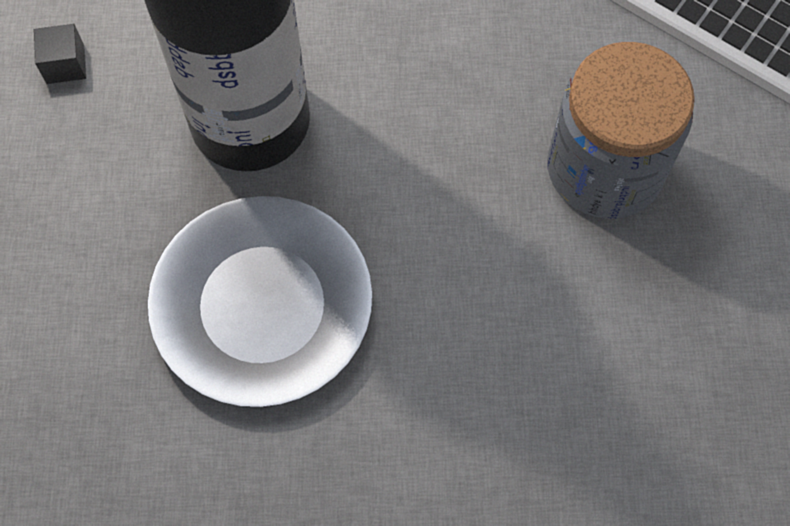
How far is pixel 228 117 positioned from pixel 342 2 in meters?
0.177

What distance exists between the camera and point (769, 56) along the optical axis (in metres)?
0.846

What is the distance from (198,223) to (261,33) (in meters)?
0.168

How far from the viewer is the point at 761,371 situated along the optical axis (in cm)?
77.2

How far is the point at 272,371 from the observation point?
2.507 feet

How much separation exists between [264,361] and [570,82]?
0.894 ft

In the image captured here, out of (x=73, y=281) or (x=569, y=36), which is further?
(x=569, y=36)

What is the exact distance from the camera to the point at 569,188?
2.603 ft

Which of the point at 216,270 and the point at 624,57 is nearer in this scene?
the point at 624,57

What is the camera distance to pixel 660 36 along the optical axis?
0.869 m

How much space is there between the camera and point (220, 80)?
710mm

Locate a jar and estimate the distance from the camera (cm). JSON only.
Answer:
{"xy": [620, 129], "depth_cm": 71.9}

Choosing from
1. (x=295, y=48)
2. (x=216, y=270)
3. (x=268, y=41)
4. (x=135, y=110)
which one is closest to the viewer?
(x=268, y=41)

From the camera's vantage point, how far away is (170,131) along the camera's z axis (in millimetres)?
840

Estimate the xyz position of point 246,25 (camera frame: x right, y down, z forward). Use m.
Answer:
(-0.085, -0.136, 0.664)

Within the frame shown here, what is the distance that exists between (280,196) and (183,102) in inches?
3.89

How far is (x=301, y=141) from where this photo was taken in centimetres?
83.5

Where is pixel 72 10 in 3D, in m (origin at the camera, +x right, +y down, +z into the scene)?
(-0.245, -0.192, 0.878)
